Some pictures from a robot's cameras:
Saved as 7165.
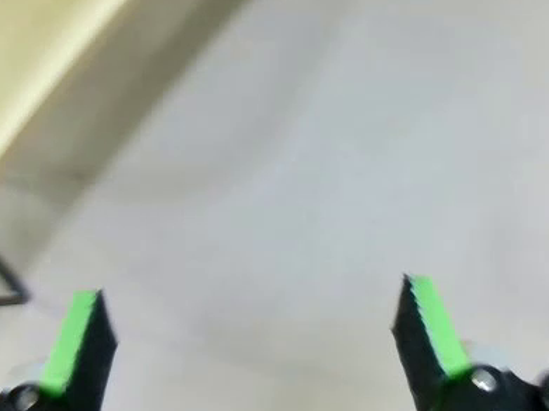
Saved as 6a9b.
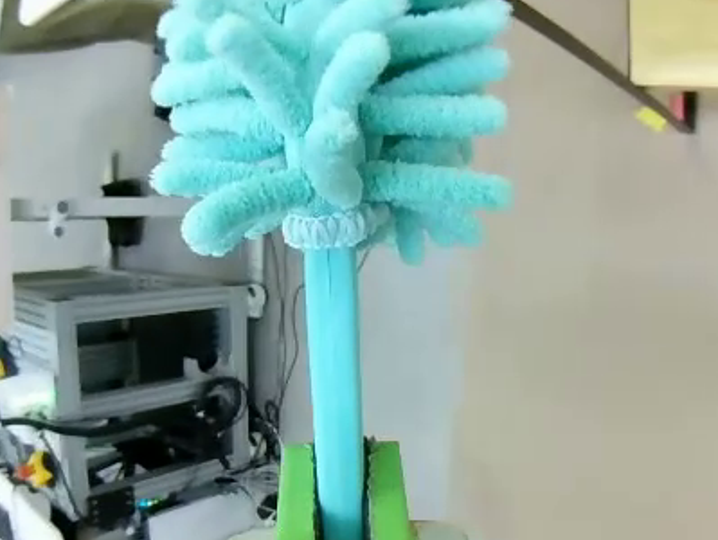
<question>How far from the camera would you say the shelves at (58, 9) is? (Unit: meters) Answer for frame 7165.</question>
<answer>0.26 m.</answer>
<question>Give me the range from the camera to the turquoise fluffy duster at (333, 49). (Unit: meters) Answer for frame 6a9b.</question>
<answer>0.10 m.</answer>
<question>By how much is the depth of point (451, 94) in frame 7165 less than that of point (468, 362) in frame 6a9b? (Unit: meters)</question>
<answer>0.20 m.</answer>
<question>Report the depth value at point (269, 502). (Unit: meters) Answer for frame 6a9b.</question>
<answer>2.08 m.</answer>
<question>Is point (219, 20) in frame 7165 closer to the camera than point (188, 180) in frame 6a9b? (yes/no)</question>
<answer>No.</answer>
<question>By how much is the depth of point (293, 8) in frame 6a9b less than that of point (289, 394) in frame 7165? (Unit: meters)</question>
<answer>0.29 m.</answer>
